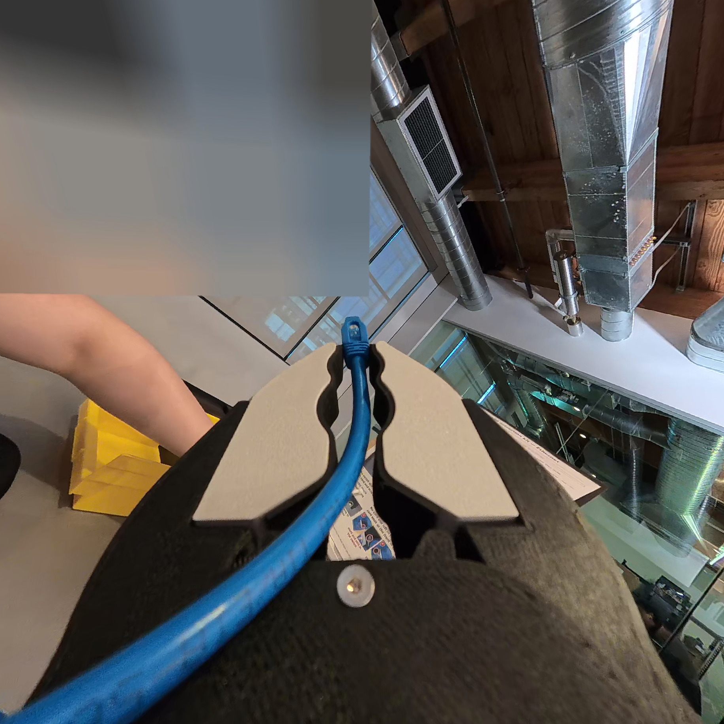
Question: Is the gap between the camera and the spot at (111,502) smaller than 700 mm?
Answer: Yes.

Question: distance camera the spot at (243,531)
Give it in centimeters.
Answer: 6.2 cm.

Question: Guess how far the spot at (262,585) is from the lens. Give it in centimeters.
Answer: 5.0 cm.

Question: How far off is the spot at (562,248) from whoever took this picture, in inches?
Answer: 101.8 in.

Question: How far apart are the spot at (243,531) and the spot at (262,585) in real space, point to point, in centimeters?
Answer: 1.4 cm.

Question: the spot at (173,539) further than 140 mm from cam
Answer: No.

